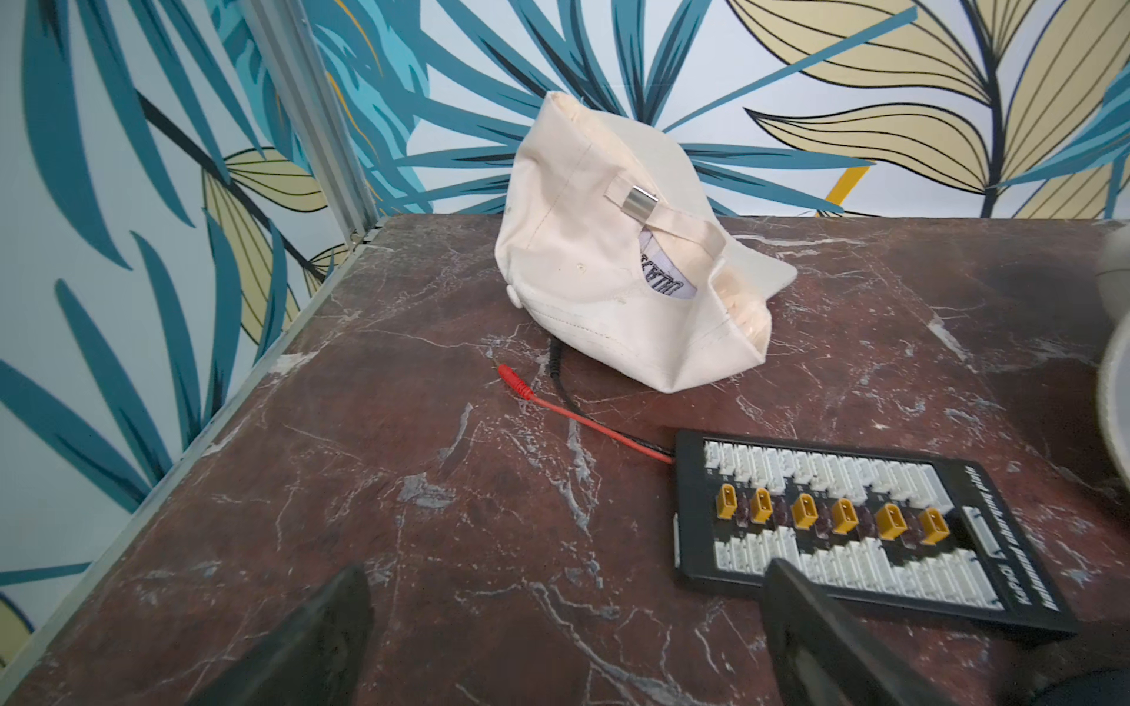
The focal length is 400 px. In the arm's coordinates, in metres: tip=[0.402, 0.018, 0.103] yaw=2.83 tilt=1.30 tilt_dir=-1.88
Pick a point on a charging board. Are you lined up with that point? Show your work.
Charging board: at (857, 519)
Going straight down, the gripper lands at: (566, 668)
Offset right in the image ~ 0.129 m
Offset up in the image ~ 0.045 m
Image right, in the arm's axes = (cos(yaw), sin(yaw)) = (cos(2.83), sin(2.83)) = (-0.952, 0.307)
Image up, in the arm's axes = (-sin(yaw), cos(yaw)) = (-0.307, -0.952)
Move = offset right * image right + offset up * image up = 0.129 * (-0.952, 0.307) + 0.045 * (-0.307, -0.952) = (-0.137, -0.003) m
Target = tip + move = (0.402, 0.018) + (-0.137, -0.003) = (0.265, 0.015) m
Distance to move = sqrt((-0.137)**2 + (-0.003)**2) = 0.137 m
Lined up (within 0.02 m)? 0.137 >= 0.02, so no
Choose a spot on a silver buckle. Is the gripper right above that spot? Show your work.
Silver buckle: at (641, 199)
Going straight down, the gripper lands at: (566, 668)
Offset right in the image ~ 0.058 m
Offset up in the image ~ 0.247 m
Image right, in the arm's axes = (cos(yaw), sin(yaw)) = (cos(2.83), sin(2.83)) = (-0.952, 0.307)
Image up, in the arm's axes = (-sin(yaw), cos(yaw)) = (-0.307, -0.952)
Move = offset right * image right + offset up * image up = 0.058 * (-0.952, 0.307) + 0.247 * (-0.307, -0.952) = (-0.131, -0.217) m
Target = tip + move = (0.402, 0.018) + (-0.131, -0.217) = (0.271, -0.199) m
Distance to move = sqrt((-0.131)**2 + (-0.217)**2) = 0.253 m
Lined up (within 0.02 m)? 0.253 >= 0.02, so no
